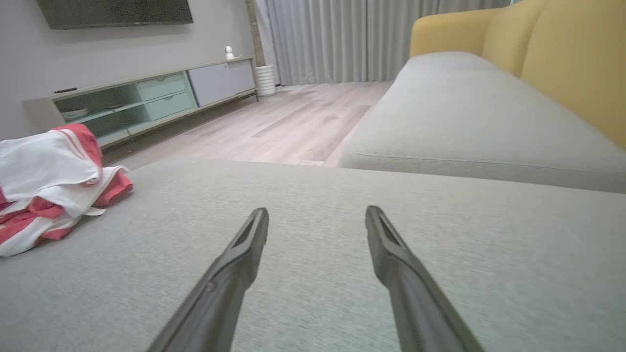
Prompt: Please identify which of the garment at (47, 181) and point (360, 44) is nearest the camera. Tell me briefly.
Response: The garment at (47, 181) is closest.

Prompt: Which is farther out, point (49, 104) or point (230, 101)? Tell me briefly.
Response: Point (230, 101), by depth.

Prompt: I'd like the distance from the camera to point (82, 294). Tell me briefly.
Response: I'd say 0.23m.

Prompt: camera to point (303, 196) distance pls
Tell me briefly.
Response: Roughly 0.32m from the viewpoint.

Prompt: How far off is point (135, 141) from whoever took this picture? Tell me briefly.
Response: Roughly 2.11m.

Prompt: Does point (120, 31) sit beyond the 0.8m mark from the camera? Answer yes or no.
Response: yes

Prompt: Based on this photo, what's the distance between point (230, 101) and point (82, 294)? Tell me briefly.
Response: Best guess: 3.23m.

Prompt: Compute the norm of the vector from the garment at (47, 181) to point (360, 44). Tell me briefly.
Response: About 3.64m apart.

